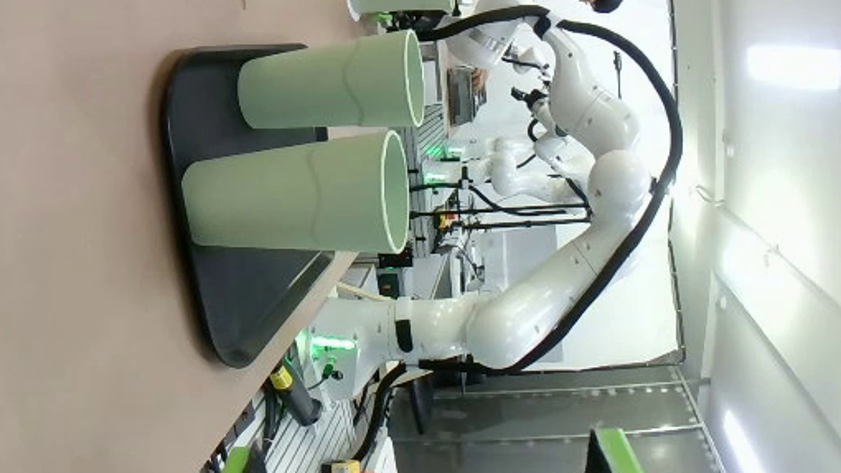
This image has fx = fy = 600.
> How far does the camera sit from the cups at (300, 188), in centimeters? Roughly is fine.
38 cm
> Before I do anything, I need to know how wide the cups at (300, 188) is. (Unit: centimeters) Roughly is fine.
7 cm
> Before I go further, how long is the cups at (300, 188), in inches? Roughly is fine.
7 in
